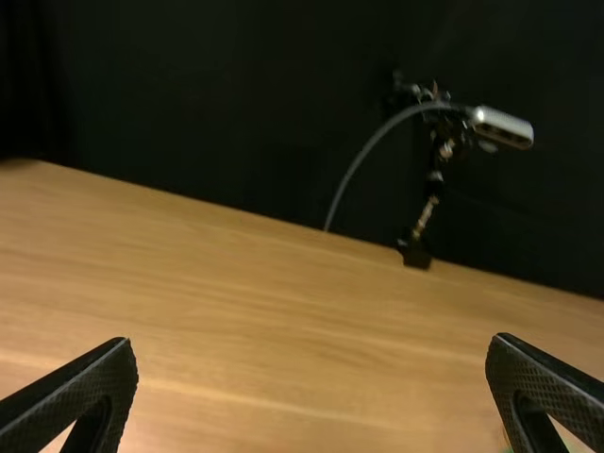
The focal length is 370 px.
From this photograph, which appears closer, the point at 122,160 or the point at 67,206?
the point at 67,206

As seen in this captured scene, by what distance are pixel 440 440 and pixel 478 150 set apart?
0.562m

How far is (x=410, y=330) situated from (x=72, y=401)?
1.566 feet

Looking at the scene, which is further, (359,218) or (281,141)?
(359,218)

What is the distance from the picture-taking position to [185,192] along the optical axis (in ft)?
2.436

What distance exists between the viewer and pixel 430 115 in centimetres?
52.2

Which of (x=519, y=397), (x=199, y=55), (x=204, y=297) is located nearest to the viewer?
(x=519, y=397)

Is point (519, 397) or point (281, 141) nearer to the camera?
point (519, 397)

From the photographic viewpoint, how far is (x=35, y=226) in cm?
46.1

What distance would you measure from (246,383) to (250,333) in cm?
6.4

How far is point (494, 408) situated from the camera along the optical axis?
41.3cm

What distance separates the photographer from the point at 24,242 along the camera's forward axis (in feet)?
1.414

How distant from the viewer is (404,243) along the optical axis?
0.653 metres

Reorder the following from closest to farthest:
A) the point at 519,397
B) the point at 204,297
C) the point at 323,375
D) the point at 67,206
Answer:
1. the point at 519,397
2. the point at 323,375
3. the point at 204,297
4. the point at 67,206

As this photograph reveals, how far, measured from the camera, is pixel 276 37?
1.997 feet

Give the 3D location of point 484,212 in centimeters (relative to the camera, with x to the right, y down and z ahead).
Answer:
(38.8, -2.5, 79.4)

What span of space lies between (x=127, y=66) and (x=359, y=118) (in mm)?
413

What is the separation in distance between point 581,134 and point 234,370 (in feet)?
2.518

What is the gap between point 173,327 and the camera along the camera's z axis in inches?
15.24

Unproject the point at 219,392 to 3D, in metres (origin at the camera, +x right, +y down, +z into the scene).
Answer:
(-0.079, 0.154, 0.338)

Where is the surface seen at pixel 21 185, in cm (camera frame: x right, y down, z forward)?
(-41.0, -5.7, 52.7)

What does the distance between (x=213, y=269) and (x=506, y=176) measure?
0.618 m

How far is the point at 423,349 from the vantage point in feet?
1.522
